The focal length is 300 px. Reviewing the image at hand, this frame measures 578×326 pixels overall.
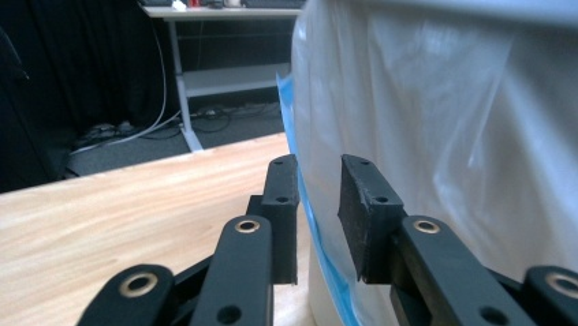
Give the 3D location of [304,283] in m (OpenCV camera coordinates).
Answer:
(0.014, 0.114, 0.281)

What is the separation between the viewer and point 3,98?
102.9 cm

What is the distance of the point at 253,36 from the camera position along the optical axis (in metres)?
1.821

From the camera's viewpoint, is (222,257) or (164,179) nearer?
(222,257)

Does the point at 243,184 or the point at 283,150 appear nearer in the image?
the point at 243,184

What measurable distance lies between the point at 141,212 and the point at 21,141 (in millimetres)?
1130

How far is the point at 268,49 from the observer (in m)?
1.908

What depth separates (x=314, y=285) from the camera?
238 mm

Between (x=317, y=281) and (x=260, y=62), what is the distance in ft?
6.135

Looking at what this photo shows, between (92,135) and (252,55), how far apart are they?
1092 millimetres

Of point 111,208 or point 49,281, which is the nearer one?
point 49,281

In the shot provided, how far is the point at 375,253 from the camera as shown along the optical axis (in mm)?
80

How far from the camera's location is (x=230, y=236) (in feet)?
0.218

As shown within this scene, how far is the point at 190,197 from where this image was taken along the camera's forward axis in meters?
0.382

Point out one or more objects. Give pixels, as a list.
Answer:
- white bin liner [437,116]

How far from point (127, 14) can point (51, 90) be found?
1.845ft

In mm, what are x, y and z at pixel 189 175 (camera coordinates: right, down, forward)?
(-142, 17, 422)

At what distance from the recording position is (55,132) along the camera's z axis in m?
1.406
